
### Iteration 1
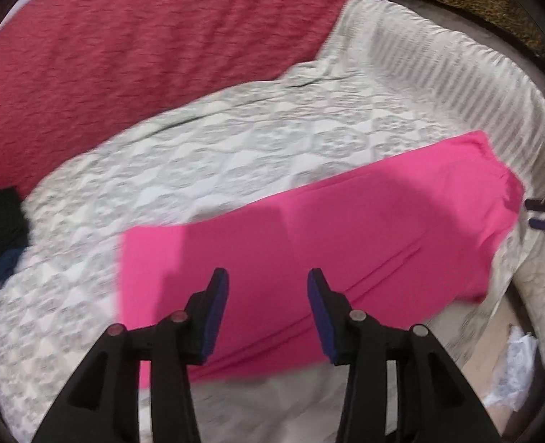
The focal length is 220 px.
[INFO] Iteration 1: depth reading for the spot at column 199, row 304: 3.4 in

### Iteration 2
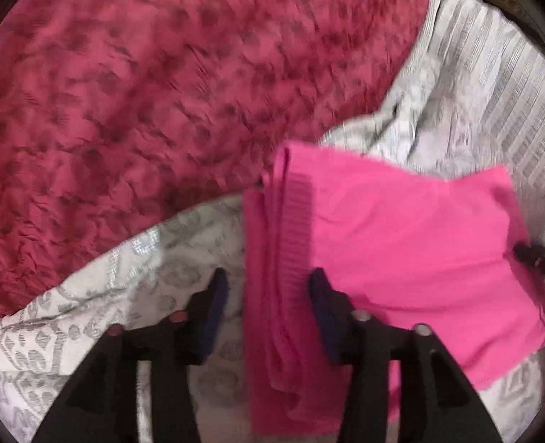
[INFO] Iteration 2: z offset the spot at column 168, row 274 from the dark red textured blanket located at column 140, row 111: 1.1 in
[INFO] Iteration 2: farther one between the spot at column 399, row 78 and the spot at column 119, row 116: the spot at column 399, row 78
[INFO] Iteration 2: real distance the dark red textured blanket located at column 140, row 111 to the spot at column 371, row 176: 5.9 in
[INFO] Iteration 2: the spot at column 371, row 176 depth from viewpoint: 5.4 in
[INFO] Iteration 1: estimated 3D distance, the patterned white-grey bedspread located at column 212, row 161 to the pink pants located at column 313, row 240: 7.6 in
